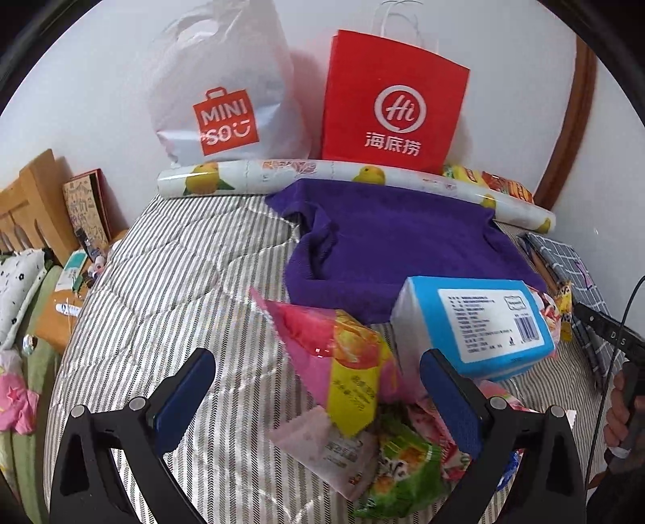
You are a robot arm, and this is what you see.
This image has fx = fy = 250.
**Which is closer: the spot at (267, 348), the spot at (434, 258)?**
When the spot at (267, 348) and the spot at (434, 258) are compared by distance to the camera, the closer is the spot at (267, 348).

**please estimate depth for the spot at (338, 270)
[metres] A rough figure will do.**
In camera coordinates, the spot at (338, 270) has a depth of 0.26 m.

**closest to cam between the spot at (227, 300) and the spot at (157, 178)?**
Between the spot at (227, 300) and the spot at (157, 178), the one closer to the camera is the spot at (227, 300).

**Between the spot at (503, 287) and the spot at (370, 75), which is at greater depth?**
Given the spot at (503, 287) and the spot at (370, 75), the farther one from the lens is the spot at (370, 75).

